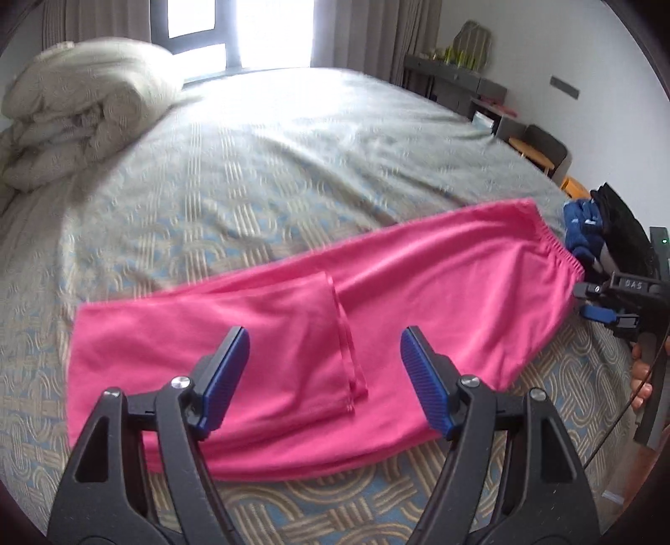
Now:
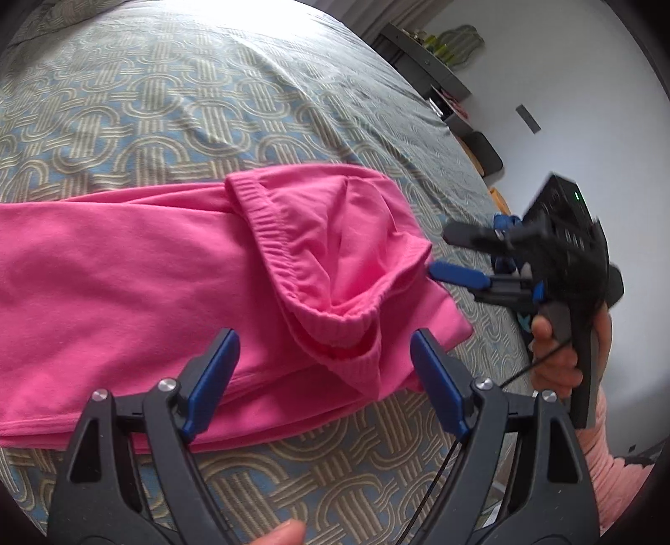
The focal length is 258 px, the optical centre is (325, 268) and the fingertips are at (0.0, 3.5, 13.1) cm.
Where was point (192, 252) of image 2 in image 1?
[221, 329]
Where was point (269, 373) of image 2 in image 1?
[289, 419]
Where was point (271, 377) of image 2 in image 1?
[290, 422]
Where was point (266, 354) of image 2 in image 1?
[287, 402]
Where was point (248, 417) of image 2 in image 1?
[268, 456]
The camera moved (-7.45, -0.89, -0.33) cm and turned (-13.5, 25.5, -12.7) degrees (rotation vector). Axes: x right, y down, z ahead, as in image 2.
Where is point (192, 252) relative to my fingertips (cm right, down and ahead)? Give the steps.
In image 1: (221, 329)
Lens distortion: large, but it mostly cancels out here
With the camera's turn undone = (221, 329) rotated by (13.5, -25.5, 12.7) degrees = (40, 229)
Shift in x = 40 - 192 = -152 px
Pixels from centre = 40 - 325 = -285 px
Depth = (focal length × move right - pixels from centre × move ahead) / shift = (258 × (-7.45) - (-285) × (-0.33)) / (-152) = (-1922.1 - 94.05) / (-152) = -2016.15 / (-152) = 13.3 cm
Right of the camera ≈ -7.6 cm
Down from the camera ≈ -0.9 cm
Offset = (right, down, depth) - fingertips = (-7.6, -0.9, 13.3) - (0.0, 3.5, 13.1) = (-7.6, -4.4, 0.2) cm
Between the fingers? no
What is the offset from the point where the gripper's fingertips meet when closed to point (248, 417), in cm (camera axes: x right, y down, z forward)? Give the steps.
In image 1: (268, 456)
Lens distortion: too large to triangulate
Depth ≈ 11.7 cm
Right of the camera ≈ -4.1 cm
Down from the camera ≈ 8.0 cm
Offset = (right, down, depth) - fingertips = (-4.1, 8.0, 11.7) - (0.0, 3.5, 13.1) = (-4.1, 4.5, -1.4) cm
Between the fingers? no
